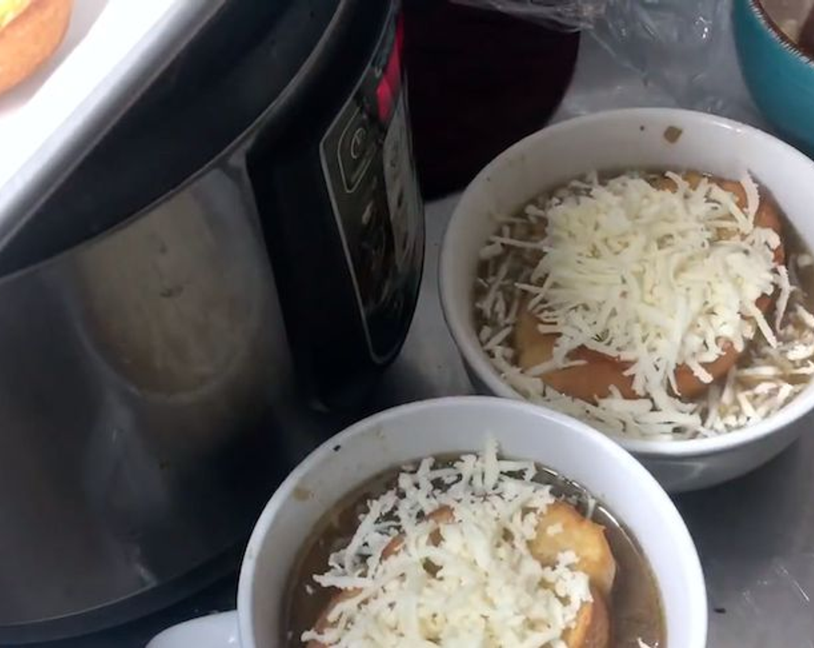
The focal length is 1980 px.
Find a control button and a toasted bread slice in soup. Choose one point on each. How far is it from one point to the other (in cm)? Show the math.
Control button: at (356, 150), depth ≈ 56.0 cm
Toasted bread slice in soup: at (611, 367), depth ≈ 66.3 cm
Difference in the image plane ≈ 10.4 cm
Depth difference = 66.3 − 56.0 = 10.3 cm
Distance = √(difference in the image plane² + depth difference²) = √(10.4² + 10.3²) = 14.6 cm
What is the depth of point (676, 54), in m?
0.820
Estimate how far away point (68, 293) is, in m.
0.518
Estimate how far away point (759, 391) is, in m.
0.663
